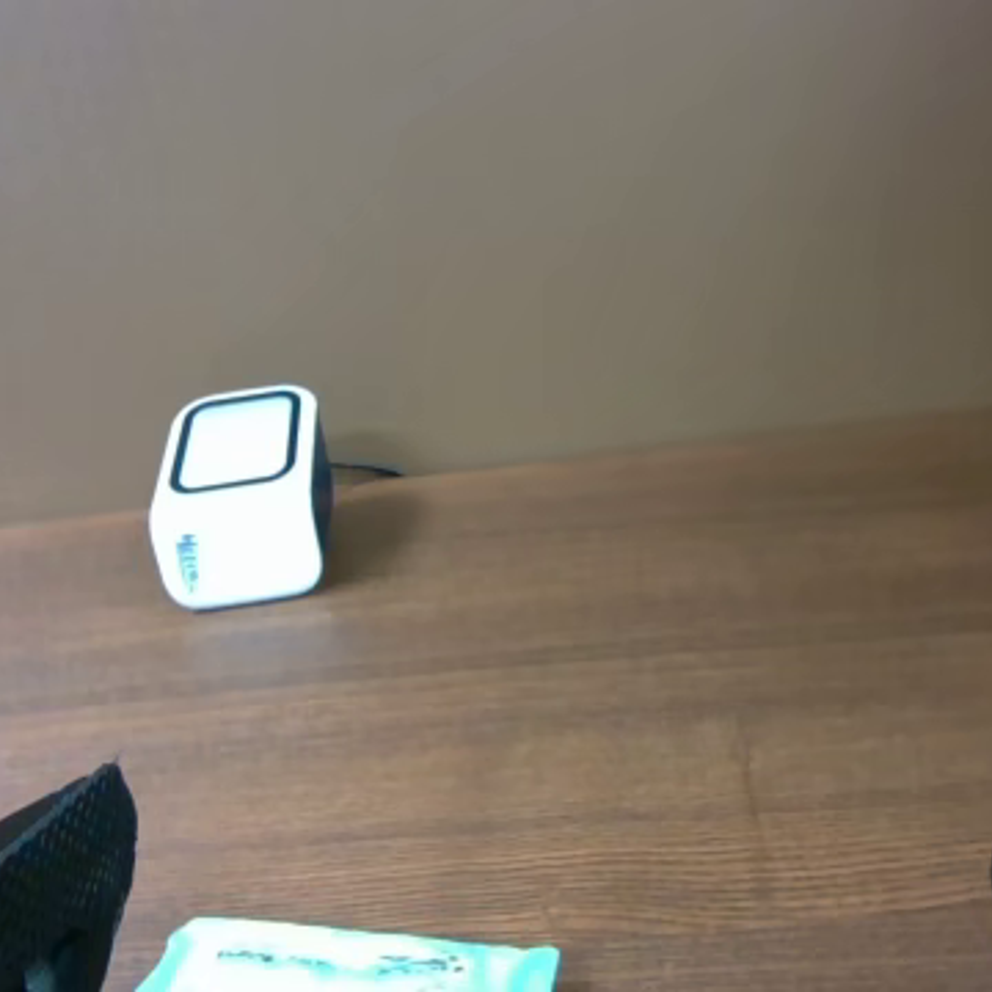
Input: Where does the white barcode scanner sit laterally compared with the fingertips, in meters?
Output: left by 0.179
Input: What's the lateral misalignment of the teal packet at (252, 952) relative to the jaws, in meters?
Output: left by 0.095
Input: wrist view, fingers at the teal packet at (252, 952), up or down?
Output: down
